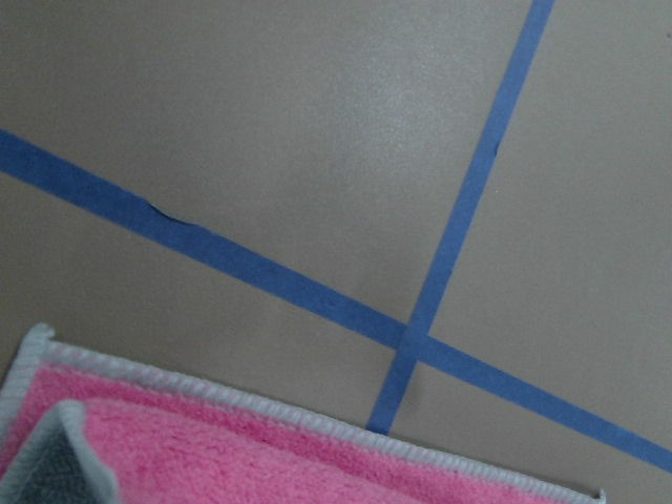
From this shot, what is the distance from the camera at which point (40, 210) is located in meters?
0.135

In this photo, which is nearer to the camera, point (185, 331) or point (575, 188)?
point (185, 331)

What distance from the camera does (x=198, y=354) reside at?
0.152m

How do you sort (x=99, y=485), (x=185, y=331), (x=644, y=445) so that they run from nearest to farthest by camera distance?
(x=99, y=485) → (x=185, y=331) → (x=644, y=445)

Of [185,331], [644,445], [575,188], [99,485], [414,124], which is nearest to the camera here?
[99,485]

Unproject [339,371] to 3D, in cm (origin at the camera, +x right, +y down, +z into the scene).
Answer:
(0.1, 4.1, 17.1)

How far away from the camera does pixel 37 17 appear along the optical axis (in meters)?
0.134

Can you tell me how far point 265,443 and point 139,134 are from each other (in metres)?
0.104

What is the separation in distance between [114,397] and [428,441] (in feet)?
0.371

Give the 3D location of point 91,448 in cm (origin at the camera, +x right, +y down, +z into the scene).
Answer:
(-6.5, 5.2, 13.0)

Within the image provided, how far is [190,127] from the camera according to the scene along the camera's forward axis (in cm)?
15.0

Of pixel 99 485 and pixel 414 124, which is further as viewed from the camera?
pixel 414 124

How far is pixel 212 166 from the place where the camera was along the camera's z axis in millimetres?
153

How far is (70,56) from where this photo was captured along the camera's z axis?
0.137 metres

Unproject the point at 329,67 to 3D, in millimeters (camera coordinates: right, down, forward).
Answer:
(-2, -64, 167)

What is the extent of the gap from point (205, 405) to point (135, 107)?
92mm

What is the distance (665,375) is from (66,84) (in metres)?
0.280

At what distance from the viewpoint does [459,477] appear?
18.8 cm

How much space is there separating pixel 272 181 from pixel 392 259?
5.2cm

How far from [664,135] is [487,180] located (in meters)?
0.111

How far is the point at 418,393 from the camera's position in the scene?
18.3 centimetres

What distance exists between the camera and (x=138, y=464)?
0.132 m

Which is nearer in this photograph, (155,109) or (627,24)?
(155,109)
